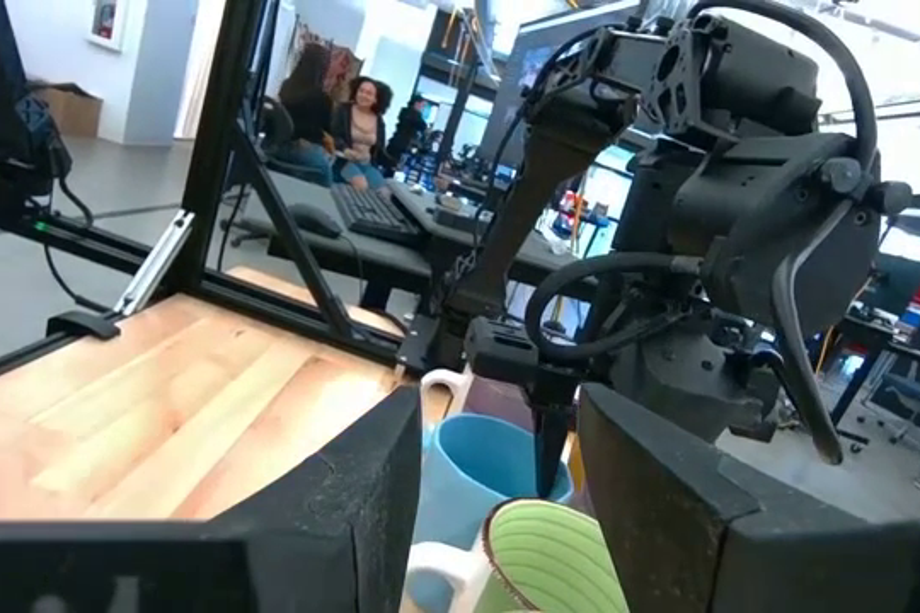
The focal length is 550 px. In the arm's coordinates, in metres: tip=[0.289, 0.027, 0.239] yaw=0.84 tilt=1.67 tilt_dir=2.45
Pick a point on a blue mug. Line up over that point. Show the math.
Blue mug: pixel (479, 453)
Going straight down, the gripper lands: below the picture
Offset right in the picture ~ 0.056 m
Offset up in the picture ~ 0.236 m
Picture right, in the arm's axes = (cos(yaw), sin(yaw)) = (cos(0.84), sin(0.84)) = (0.667, 0.745)
Picture up, in the arm's axes = (-sin(yaw), cos(yaw)) = (-0.745, 0.667)
Move = offset right * picture right + offset up * picture up = 0.056 * (0.667, 0.745) + 0.236 * (-0.745, 0.667) = (-0.138, 0.199) m
Goal = tip + move = (0.289, 0.027) + (-0.138, 0.199) = (0.151, 0.226) m
Length of the move = sqrt((-0.138)**2 + 0.199**2) = 0.242 m
Lined up already (within 0.02 m)? 0.242 >= 0.02, so no
